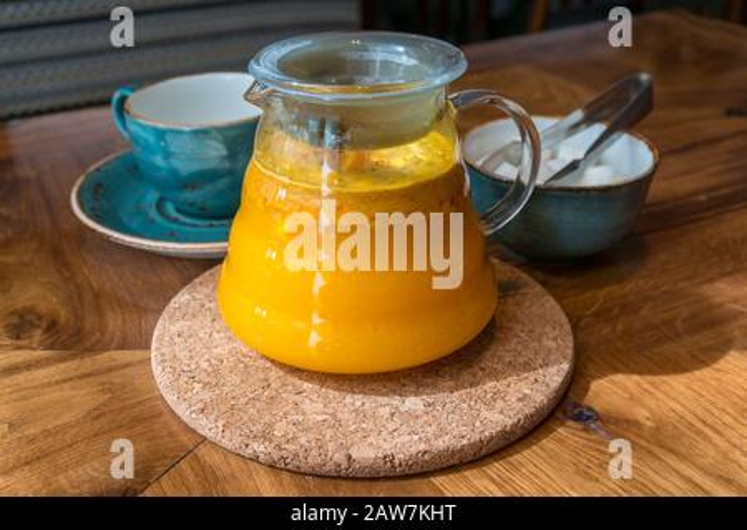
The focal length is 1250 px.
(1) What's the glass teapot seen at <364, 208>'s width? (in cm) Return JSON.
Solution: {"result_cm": 14.2}
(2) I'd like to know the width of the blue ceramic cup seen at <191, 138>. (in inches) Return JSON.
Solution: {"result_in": 3.1}
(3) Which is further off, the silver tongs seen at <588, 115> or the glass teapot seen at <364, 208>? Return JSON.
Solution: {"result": "silver tongs"}
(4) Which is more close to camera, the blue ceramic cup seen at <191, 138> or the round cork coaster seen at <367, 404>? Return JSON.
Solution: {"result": "round cork coaster"}
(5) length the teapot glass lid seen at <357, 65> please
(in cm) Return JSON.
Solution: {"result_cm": 9.3}
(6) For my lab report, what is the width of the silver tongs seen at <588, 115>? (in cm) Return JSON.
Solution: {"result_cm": 2.6}
